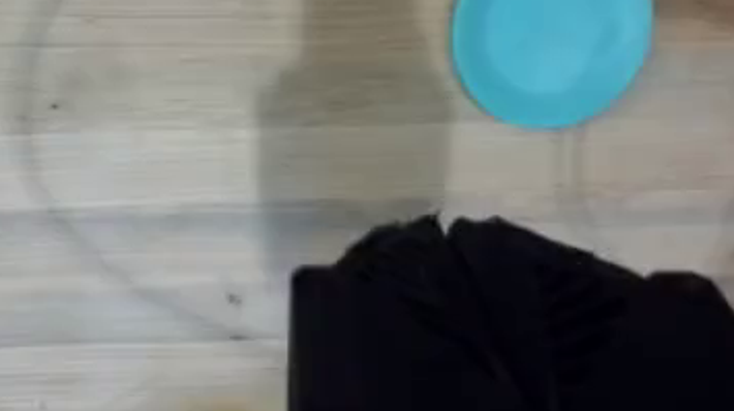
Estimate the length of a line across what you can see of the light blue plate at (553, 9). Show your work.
Physical size ≈ 11.4 cm
Edge pixels: (453, 26), (652, 26)
Size in pixels = 652 - 453 = 199 px
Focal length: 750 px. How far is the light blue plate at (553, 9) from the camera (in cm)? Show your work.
Depth = focal length × physical size / size in pixels = 750 × 11.4 / 199 = 43.0 cm
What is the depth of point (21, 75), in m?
0.444
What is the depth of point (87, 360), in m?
0.487
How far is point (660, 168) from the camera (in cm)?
46.2
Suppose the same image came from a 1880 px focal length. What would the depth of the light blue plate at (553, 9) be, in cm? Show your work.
Depth = focal length × physical size / size in pixels = 1880 × 11.4 / 199 = 107.7 cm
